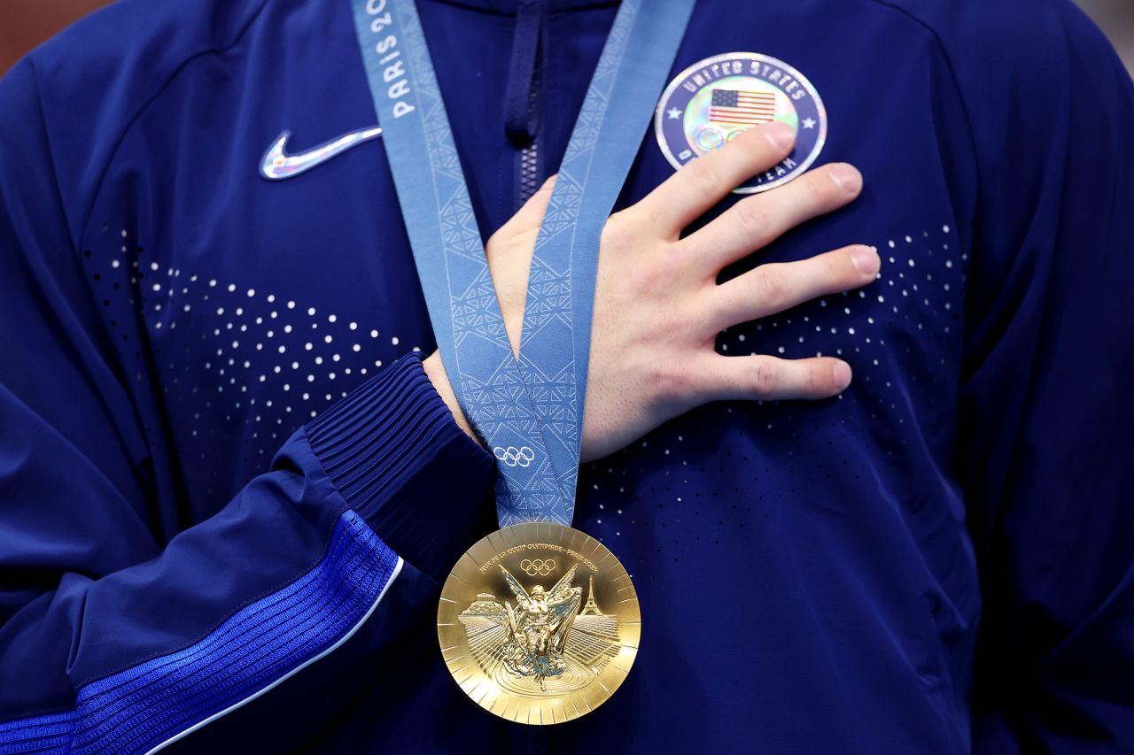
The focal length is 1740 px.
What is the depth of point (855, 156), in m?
0.781
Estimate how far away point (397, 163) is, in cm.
79.4
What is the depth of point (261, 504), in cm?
73.4
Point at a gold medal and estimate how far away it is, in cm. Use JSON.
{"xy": [539, 622], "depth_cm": 70.9}
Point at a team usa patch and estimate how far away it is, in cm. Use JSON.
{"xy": [740, 109], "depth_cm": 79.3}
